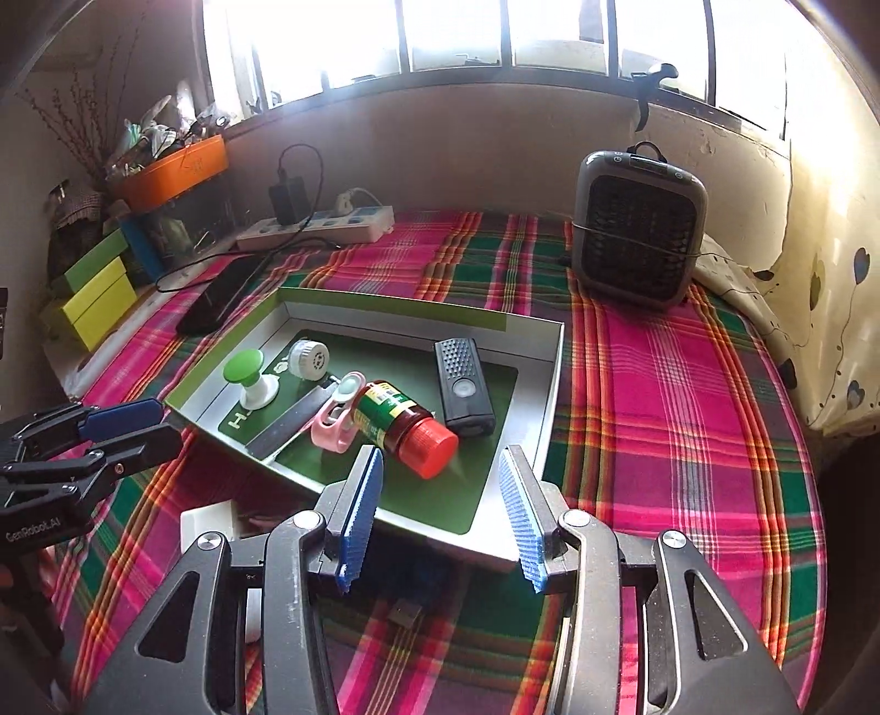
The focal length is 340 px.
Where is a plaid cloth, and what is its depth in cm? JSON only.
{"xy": [676, 428], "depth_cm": 17.9}
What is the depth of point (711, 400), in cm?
19.0
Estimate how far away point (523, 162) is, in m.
0.381
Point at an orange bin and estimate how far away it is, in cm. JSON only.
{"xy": [187, 167], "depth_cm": 37.8}
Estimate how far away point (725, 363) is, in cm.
21.3
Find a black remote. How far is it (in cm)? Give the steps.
Location: (468, 411)
Edges: (440, 391), (485, 384)
Size in the image = √((485 - 440)² + (391 - 384)²) = 46 px
Physical size ≈ 2.6 cm
Depth = focal length · physical size / size in the image = 340 · 2.6 / 46 = 19.2 cm
